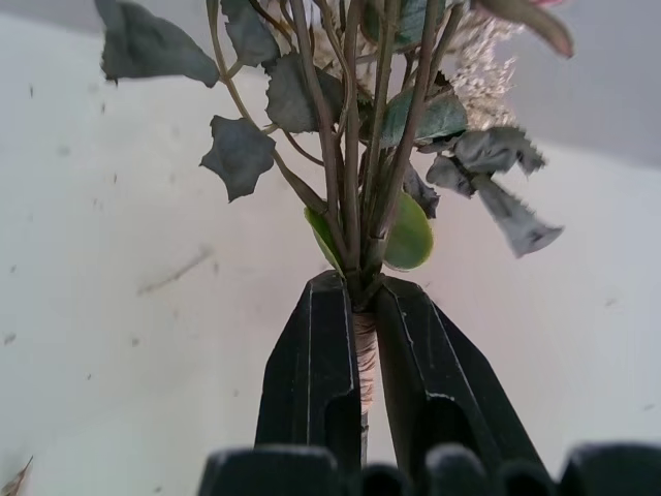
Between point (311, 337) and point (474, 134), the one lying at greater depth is point (474, 134).
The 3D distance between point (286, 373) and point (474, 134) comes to 77mm.
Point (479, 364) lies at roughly 69mm from the camera.
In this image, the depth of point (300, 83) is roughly 96mm.
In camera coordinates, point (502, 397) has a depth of 64mm.
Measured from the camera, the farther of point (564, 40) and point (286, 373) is point (564, 40).
